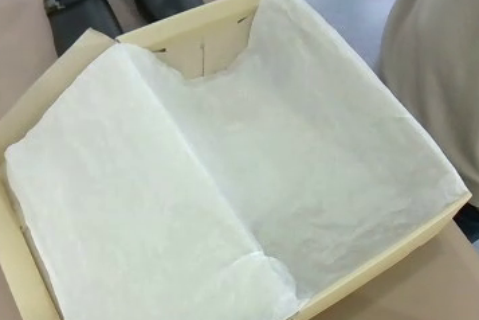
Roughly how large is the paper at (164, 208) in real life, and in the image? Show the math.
Actual span ~ 39.6 cm
Opposite edges: (53, 289), (364, 66)
Span in pixels = sqrt((364 - 53)**2 + (289 - 66)**2) = 383 px
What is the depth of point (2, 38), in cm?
65.5
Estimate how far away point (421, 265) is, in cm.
50.1
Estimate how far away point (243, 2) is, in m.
0.533
